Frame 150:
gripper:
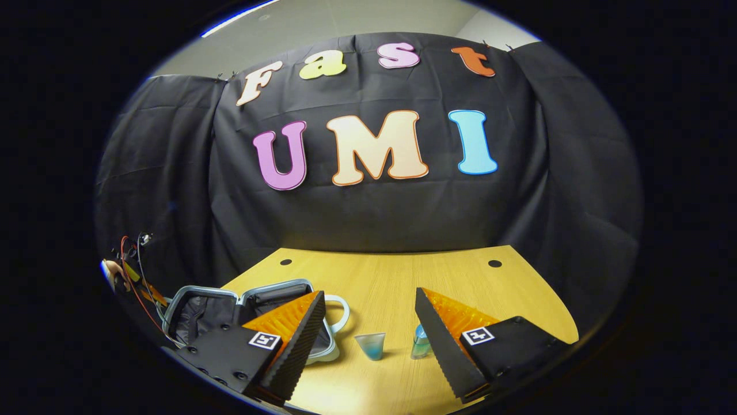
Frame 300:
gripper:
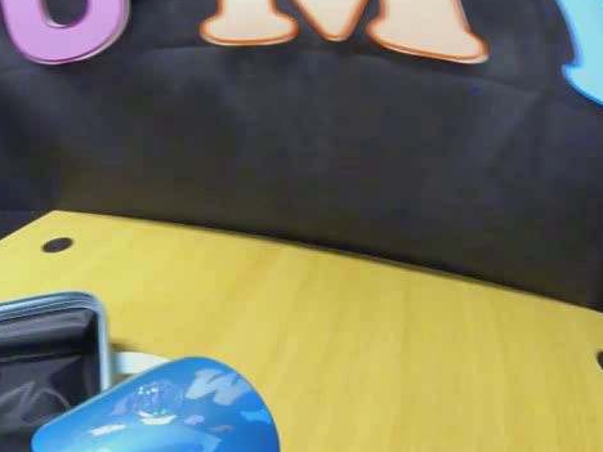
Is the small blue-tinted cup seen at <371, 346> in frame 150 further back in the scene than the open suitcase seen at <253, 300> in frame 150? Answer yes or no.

No

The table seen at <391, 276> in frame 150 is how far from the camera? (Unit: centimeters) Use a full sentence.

Relative to the camera, the table seen at <391, 276> in frame 150 sits at a depth of 58.1 centimetres.

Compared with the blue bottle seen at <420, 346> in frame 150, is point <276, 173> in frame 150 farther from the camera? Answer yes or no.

Yes

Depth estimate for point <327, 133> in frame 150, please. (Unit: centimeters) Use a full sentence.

The distance from the camera to point <327, 133> in frame 150 is 65.6 centimetres.

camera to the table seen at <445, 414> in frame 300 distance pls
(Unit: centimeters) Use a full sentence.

The camera depth at the table seen at <445, 414> in frame 300 is 34.6 centimetres.

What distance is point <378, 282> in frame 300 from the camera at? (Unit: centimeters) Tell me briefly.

The depth of point <378, 282> in frame 300 is 55.9 centimetres.

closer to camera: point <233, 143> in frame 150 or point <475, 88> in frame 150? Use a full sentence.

Between point <233, 143> in frame 150 and point <475, 88> in frame 150, the one closer to the camera is point <475, 88> in frame 150.

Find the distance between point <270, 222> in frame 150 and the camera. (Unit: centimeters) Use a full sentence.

The camera sees point <270, 222> in frame 150 at a depth of 78.7 centimetres.

